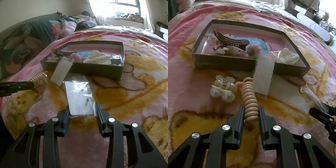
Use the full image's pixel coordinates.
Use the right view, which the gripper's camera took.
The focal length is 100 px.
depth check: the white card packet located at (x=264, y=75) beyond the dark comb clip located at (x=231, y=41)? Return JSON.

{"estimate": false}

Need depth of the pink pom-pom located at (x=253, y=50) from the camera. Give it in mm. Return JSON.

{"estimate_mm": 228}

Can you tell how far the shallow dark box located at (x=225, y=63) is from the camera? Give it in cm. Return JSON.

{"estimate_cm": 19.2}

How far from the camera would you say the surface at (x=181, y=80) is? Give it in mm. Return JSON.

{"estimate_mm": 163}

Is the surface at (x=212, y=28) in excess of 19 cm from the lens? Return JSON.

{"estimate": true}

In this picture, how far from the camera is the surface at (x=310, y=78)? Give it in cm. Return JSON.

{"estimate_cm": 28.3}

